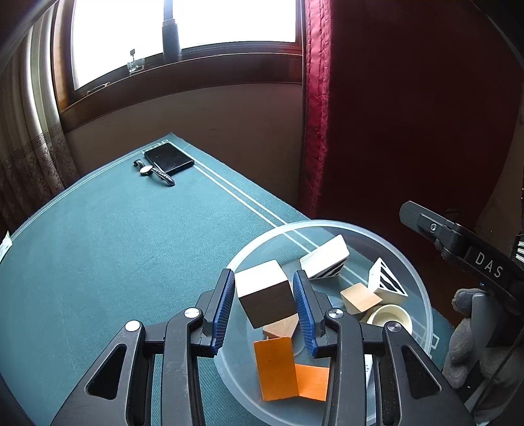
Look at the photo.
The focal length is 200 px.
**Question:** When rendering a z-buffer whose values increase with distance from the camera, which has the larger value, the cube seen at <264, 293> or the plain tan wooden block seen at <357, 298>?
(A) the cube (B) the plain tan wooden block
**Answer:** (B)

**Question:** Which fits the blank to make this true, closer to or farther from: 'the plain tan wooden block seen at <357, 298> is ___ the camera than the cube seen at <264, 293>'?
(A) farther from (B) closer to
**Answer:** (A)

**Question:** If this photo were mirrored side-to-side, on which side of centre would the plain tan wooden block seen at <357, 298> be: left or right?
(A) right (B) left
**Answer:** (B)

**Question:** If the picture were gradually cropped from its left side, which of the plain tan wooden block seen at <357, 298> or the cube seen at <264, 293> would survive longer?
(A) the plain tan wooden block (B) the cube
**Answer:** (A)

